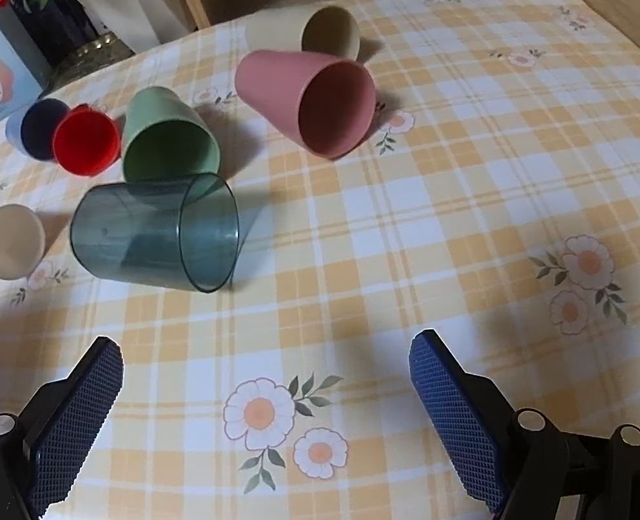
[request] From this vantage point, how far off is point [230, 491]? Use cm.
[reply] 17.6 centimeters.
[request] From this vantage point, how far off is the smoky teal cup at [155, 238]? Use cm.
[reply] 19.6 centimeters.
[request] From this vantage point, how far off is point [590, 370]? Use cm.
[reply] 17.6 centimeters.
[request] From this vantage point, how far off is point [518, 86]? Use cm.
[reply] 30.1 centimeters.
